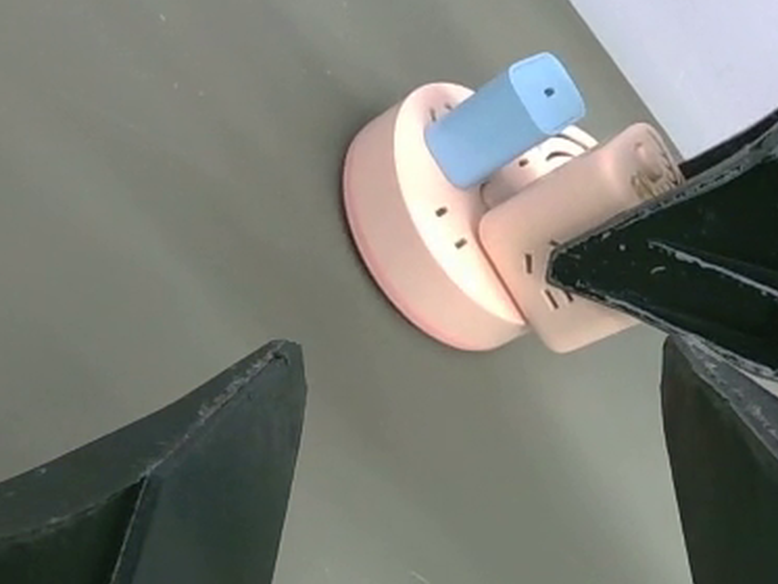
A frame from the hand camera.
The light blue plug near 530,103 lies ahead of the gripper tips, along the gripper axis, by 13 cm.
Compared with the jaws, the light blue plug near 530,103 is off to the right.
